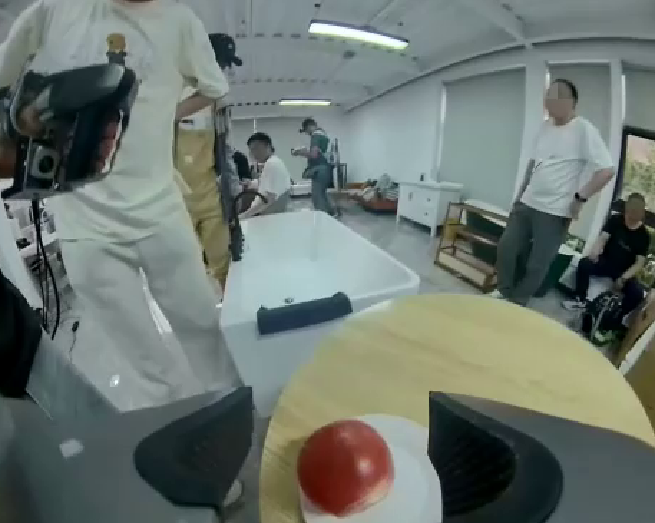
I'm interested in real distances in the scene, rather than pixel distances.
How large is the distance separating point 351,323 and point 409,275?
543mm

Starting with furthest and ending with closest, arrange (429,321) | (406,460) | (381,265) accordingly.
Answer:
(381,265), (429,321), (406,460)

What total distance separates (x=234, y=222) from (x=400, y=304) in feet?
3.170

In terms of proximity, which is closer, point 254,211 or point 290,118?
point 254,211

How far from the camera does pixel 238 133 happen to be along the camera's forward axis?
568.9cm

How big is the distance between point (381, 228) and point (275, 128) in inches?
181.22

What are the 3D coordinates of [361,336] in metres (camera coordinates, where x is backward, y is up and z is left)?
(-0.346, -0.125, -0.058)

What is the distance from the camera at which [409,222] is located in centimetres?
389.0

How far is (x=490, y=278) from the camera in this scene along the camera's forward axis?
5.319 feet

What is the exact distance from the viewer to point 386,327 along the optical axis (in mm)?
359

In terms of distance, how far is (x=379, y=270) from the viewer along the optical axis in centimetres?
101.8

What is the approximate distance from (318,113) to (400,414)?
7.144m

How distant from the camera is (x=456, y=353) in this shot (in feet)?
0.946

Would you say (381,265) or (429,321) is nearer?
(429,321)

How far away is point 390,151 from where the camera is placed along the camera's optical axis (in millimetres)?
4569

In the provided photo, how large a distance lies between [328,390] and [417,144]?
4.543m

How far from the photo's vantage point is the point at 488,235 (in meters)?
1.825

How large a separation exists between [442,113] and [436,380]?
14.089 ft

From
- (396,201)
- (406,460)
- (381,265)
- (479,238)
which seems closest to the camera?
(406,460)

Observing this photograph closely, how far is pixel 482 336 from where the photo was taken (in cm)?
31.1

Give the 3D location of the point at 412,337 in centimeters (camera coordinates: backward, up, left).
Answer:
(-33.2, -12.6, -14.2)

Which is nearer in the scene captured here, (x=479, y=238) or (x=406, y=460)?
(x=406, y=460)

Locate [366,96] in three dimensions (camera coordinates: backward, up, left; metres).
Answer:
(-4.703, 4.100, -0.904)
